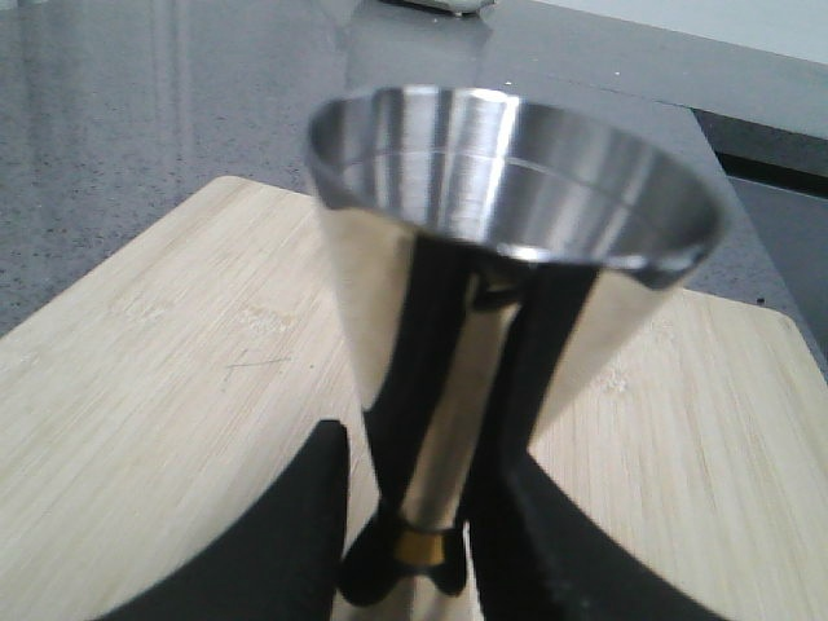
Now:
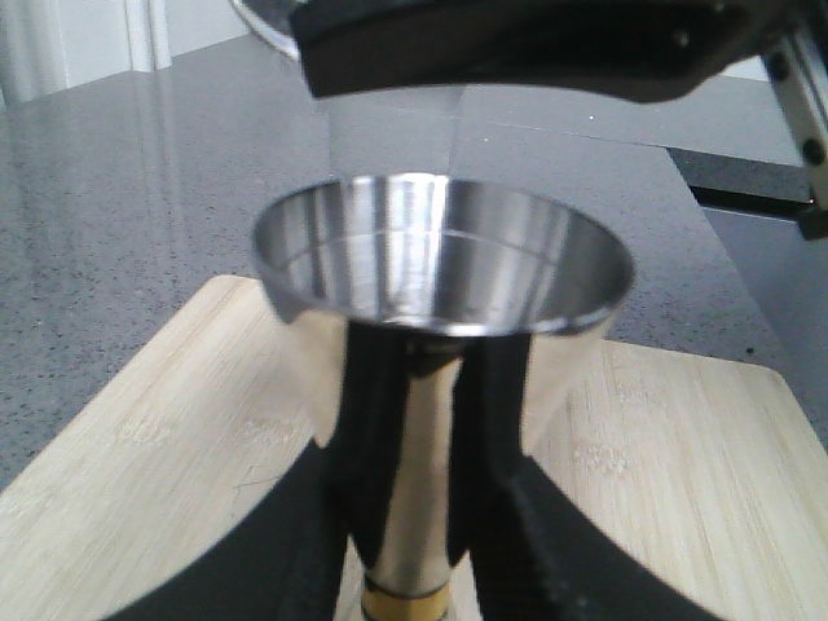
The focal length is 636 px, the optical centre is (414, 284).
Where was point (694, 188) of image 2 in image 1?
[716, 151]
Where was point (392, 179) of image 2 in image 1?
moved
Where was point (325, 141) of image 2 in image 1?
[342, 69]
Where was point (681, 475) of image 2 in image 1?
[682, 400]
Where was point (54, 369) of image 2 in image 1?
[50, 249]
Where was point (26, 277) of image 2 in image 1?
[28, 163]
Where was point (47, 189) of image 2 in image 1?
[54, 85]
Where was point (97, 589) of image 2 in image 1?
[79, 444]
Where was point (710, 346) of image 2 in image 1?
[721, 293]
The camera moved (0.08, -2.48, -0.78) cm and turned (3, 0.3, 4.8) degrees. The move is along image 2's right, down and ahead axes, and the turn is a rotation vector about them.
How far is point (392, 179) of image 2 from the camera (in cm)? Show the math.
In image 1: it moved, so can't triangulate
Depth ≈ 10.7 cm
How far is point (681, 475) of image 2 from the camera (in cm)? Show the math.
In image 1: (682, 400)
Lens distortion: small
Without the rotation = (682, 400) rotated by (-3, -0.3, -4.8) degrees = (691, 411)
Shift in y = 411 − 475 = -64 px
Pixels from centre = 411 − 284 = 127 px
Depth = (focal length × move down − pixels from centre × move ahead) ÷ shift = (636 × (-2.48) − 127 × (-0.78)) ÷ (-64) = (-1577.28 − (-99.06)) ÷ (-64) = -1478.22 ÷ (-64) = 23.1 cm
